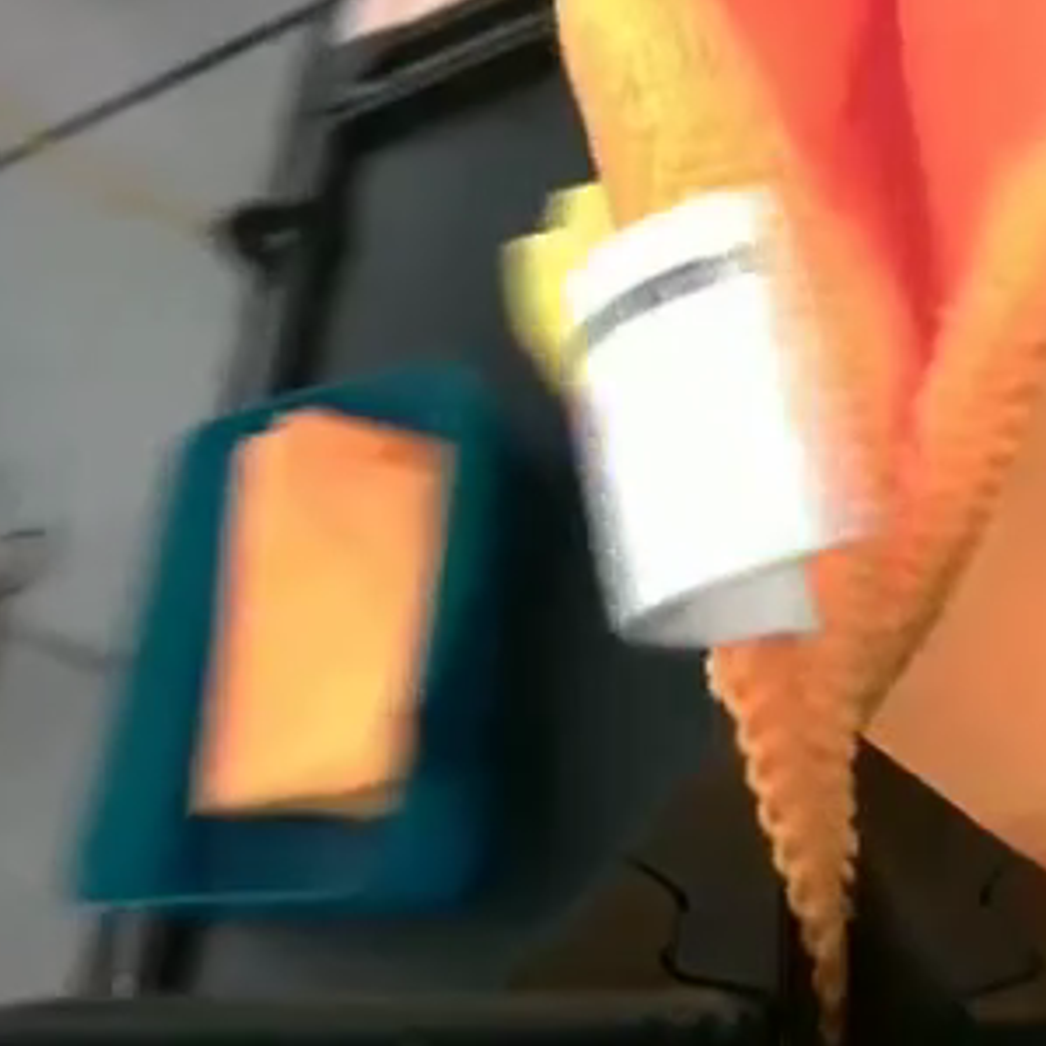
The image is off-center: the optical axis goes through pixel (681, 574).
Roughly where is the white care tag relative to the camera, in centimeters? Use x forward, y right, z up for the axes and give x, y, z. 8.3, 0.2, 0.9
